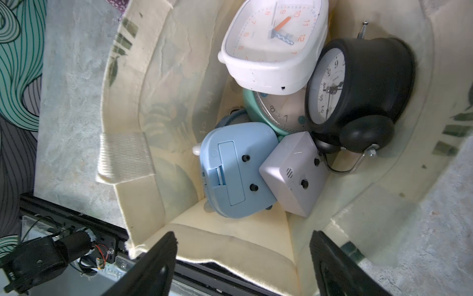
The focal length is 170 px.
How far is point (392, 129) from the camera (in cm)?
11.7
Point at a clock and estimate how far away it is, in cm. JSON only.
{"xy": [276, 33], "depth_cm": 16.1}
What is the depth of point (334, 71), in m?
0.147
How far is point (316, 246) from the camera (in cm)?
9.3
